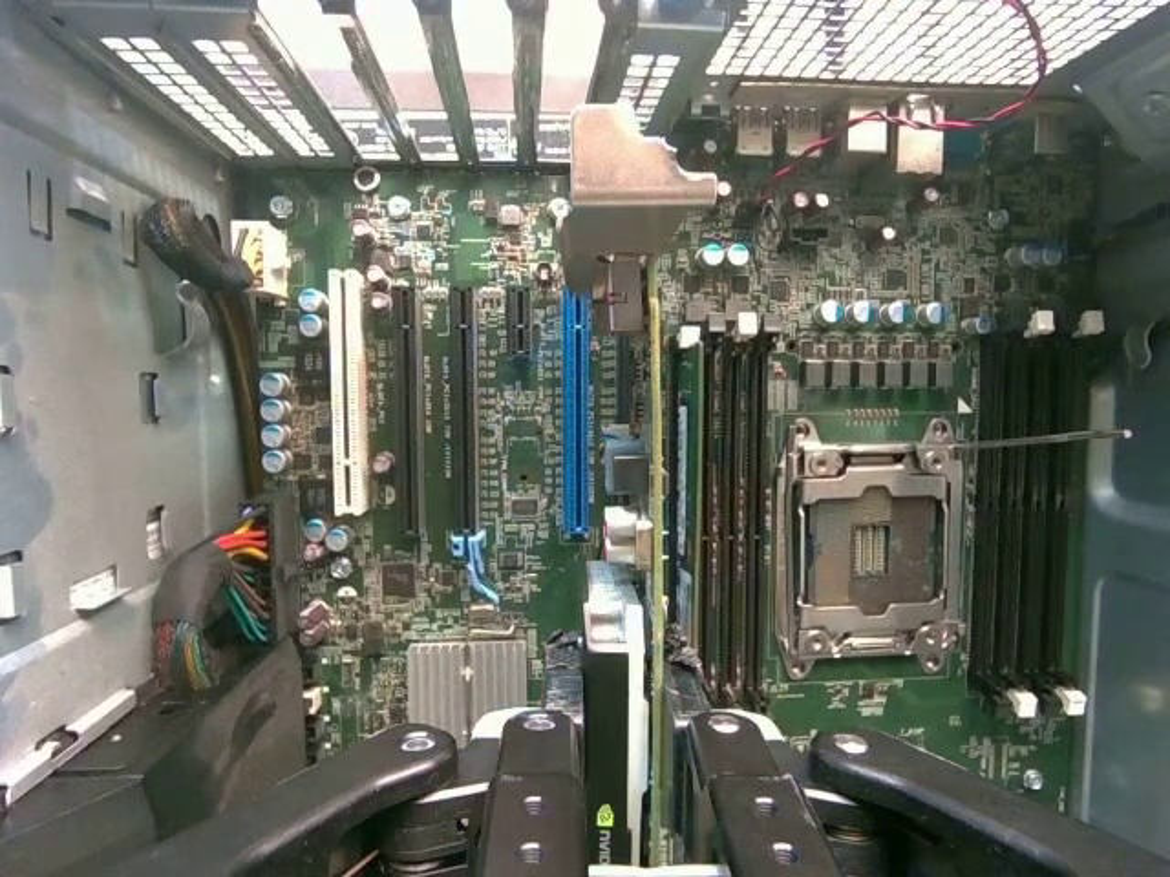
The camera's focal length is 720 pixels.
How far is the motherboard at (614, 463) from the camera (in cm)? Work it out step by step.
Physical span ≈ 31.2 cm
Edges: (265, 460), (1076, 469)
Span in the image = √((1076 - 265)² + (469 - 460)²) = 811 px
Distance = focal length × physical span / span in the image = 720 × 31.2 / 811 = 27.7 cm
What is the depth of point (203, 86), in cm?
18.7
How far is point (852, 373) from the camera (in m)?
0.274
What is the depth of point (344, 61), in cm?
17.8
